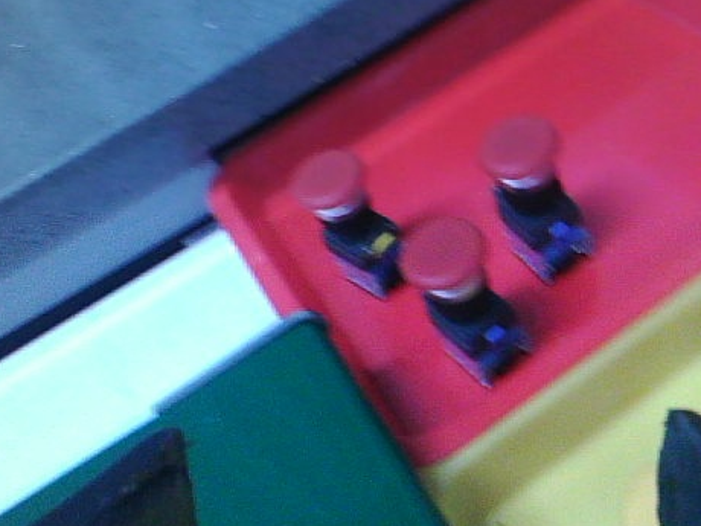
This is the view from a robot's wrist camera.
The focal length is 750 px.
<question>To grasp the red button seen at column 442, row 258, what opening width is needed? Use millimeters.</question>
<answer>35 millimeters</answer>
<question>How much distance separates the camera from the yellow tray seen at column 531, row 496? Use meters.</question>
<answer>0.317 meters</answer>
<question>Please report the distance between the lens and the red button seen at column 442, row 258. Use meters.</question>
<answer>0.310 meters</answer>
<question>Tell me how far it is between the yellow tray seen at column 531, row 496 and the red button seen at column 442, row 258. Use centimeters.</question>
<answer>10.7 centimeters</answer>
